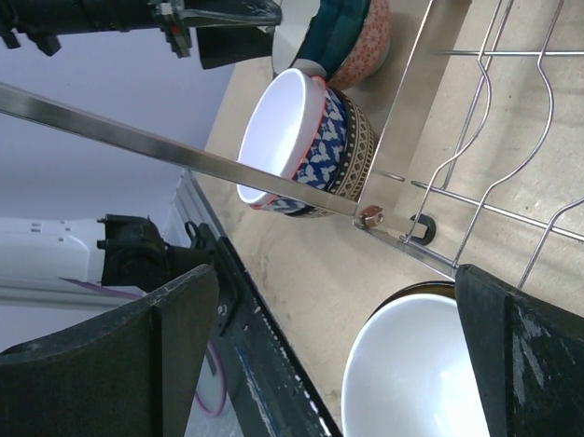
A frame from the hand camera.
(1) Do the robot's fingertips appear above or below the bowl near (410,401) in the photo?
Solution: The robot's fingertips appear above the bowl near (410,401) in the photo.
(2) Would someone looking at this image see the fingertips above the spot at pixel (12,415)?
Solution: Yes.
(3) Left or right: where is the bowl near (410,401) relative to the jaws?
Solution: My answer: right.
